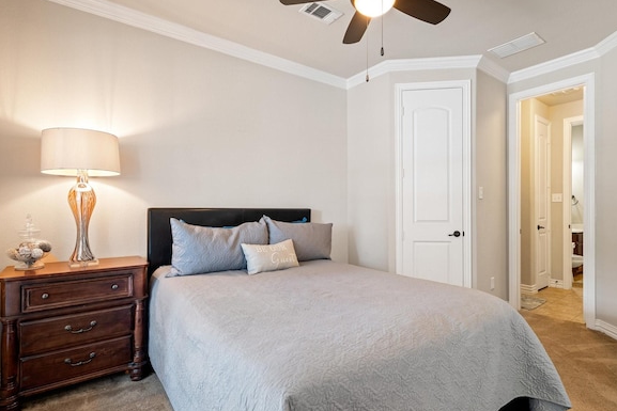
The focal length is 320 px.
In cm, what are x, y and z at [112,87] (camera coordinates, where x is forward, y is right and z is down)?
(245, -146, -89)

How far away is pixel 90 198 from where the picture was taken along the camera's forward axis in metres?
2.17

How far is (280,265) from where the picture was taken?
239 centimetres

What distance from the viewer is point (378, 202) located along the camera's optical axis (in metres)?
3.48

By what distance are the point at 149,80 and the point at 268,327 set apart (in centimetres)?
227

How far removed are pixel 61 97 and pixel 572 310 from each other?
519cm

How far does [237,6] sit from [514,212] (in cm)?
341

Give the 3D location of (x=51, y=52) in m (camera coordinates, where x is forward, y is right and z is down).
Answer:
(2.25, -1.75, -1.04)

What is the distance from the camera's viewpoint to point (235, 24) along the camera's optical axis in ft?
8.68

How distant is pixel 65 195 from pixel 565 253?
574 centimetres

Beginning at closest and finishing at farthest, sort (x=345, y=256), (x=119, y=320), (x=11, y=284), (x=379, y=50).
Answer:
(x=11, y=284), (x=119, y=320), (x=379, y=50), (x=345, y=256)

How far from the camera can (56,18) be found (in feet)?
7.44

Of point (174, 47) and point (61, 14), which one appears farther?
point (174, 47)

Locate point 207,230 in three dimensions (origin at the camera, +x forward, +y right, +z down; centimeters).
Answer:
(238, -73, 18)

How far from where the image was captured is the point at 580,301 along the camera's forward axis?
385cm

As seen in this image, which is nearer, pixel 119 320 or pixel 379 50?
pixel 119 320

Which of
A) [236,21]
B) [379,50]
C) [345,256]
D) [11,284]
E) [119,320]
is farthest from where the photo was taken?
[345,256]

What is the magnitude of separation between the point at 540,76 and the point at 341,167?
89.7 inches

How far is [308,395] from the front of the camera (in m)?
0.90

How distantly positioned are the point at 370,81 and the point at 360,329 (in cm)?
300

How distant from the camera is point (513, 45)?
2940 millimetres

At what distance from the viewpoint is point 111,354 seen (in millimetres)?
2053

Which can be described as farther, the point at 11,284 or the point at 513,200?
the point at 513,200
